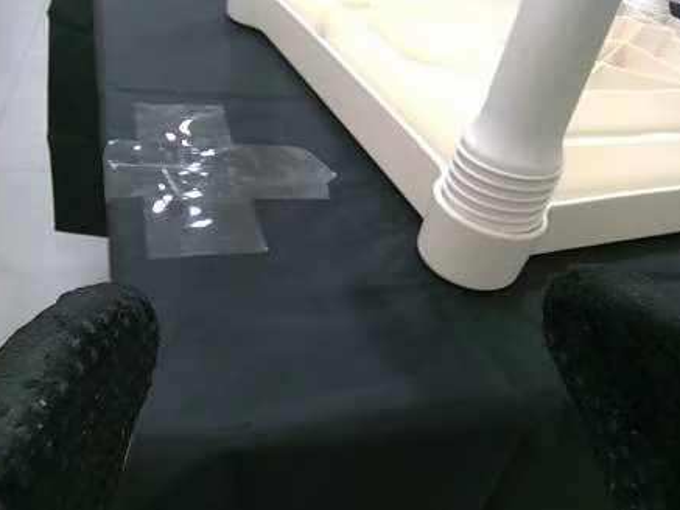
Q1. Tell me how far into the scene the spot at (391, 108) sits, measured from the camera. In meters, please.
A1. 0.365 meters

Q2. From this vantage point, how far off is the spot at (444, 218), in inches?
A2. 11.9 inches

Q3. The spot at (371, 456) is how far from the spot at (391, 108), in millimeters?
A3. 209 millimeters

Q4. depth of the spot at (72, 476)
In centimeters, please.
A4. 6.8 centimeters

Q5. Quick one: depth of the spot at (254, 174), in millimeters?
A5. 348 millimeters

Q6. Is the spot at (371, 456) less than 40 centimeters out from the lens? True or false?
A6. True

